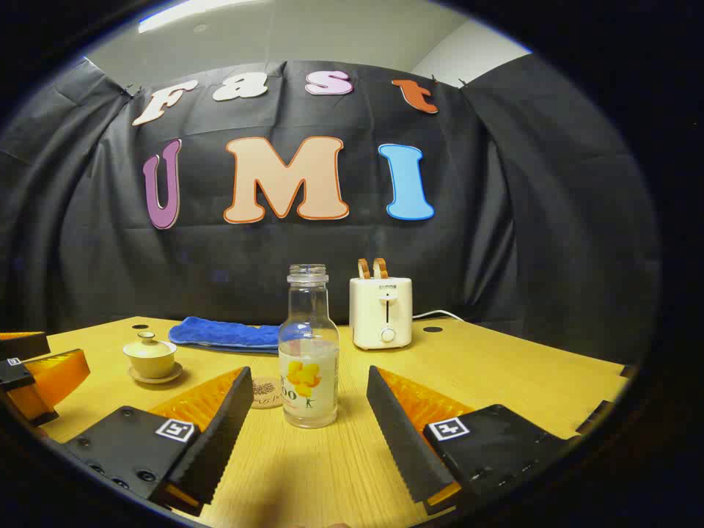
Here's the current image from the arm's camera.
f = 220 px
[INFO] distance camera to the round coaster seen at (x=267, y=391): 9.9 inches
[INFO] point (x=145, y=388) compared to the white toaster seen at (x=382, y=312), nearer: point (x=145, y=388)
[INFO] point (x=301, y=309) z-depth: 8.0 inches
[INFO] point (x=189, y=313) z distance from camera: 23.5 inches
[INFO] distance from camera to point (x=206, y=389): 3.3 inches
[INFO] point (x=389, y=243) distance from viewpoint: 27.3 inches
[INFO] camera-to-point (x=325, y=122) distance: 24.5 inches
